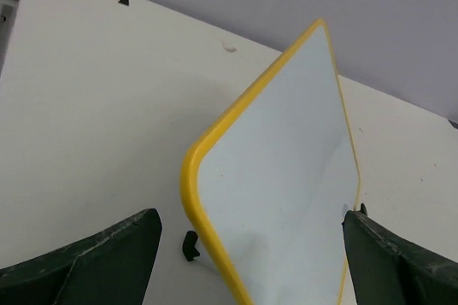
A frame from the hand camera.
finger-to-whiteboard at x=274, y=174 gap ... 6cm.
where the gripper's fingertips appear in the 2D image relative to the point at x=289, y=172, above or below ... Below.
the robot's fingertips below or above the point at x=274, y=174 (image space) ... Below.
